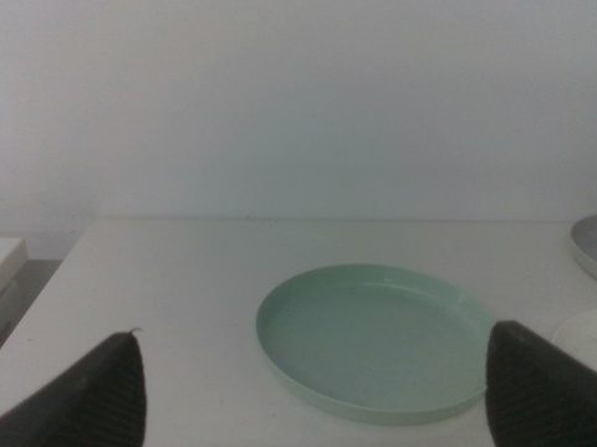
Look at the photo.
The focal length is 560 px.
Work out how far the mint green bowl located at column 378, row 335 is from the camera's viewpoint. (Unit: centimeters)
44 centimeters.
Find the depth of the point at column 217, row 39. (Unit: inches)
Close to 22 inches.
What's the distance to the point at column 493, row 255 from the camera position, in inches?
About 23 inches from the camera.
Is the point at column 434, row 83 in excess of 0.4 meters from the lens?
Yes
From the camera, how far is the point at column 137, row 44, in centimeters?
Estimated at 56 centimeters.
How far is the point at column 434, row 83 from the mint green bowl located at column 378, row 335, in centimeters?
I'd say 28 centimeters.
